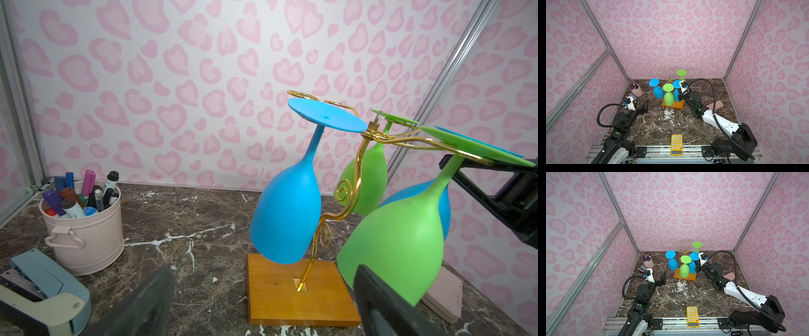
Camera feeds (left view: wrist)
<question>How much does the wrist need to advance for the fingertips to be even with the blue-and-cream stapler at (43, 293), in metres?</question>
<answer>0.097 m</answer>
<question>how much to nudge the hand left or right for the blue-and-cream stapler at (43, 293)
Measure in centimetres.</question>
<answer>29.1 cm to the left</answer>
